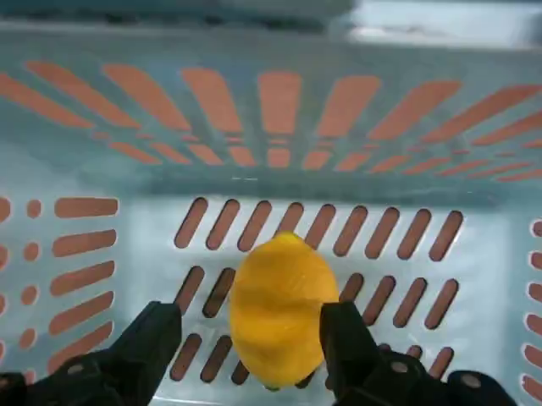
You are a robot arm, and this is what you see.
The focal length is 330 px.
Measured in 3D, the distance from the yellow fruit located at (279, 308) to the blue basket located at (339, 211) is 85 millimeters.
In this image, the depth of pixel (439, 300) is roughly 223 millimeters.
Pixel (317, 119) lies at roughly 107 millimeters from the camera.
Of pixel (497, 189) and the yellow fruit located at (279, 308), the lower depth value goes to the yellow fruit located at (279, 308).
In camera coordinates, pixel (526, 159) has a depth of 142 millimeters.
